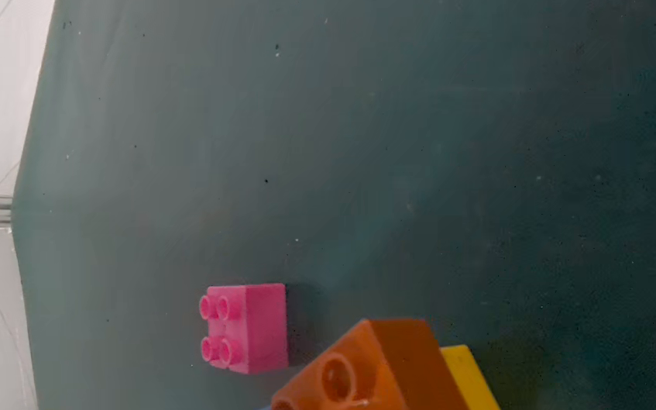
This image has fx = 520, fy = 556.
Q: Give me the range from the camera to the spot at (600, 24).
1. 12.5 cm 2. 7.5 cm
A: 1
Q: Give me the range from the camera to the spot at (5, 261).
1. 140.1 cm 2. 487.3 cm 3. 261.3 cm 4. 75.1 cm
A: 4
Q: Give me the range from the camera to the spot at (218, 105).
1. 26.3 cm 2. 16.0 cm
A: 1
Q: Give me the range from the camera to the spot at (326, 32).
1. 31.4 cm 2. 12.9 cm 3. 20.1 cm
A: 3
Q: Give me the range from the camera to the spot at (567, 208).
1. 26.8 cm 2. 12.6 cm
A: 2
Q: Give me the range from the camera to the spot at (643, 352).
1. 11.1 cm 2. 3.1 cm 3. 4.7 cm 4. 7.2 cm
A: 1
